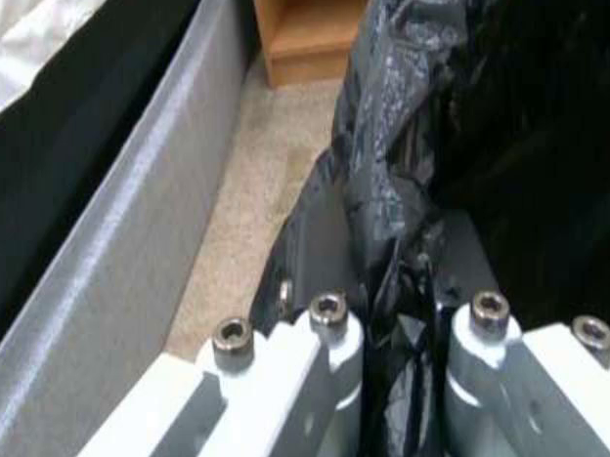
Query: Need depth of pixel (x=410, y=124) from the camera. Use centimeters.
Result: About 10.8 cm
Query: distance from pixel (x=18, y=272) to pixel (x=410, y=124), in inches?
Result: About 18.9 in
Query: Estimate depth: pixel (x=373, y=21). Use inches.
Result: About 5.1 in
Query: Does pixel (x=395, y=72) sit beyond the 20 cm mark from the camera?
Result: No
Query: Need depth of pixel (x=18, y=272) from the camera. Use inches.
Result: About 18.8 in
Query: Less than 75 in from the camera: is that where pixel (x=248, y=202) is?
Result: Yes
